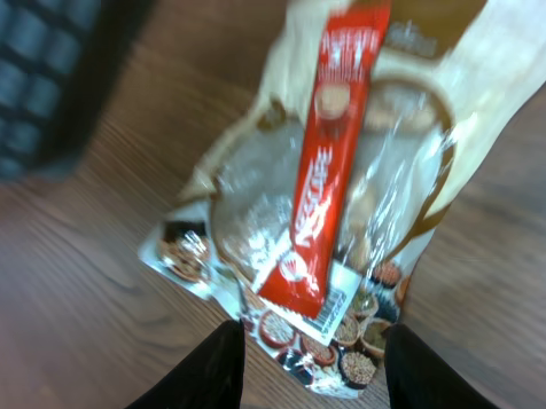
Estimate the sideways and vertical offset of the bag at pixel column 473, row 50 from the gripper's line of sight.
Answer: 7.6 cm right, 6.4 cm up.
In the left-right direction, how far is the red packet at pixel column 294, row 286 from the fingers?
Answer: 1.2 cm left.
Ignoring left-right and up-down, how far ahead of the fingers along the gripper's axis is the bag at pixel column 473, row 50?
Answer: Approximately 12.6 cm.
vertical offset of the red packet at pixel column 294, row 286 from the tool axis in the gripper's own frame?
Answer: 4.0 cm down.
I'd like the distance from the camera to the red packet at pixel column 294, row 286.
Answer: Approximately 17.9 cm.
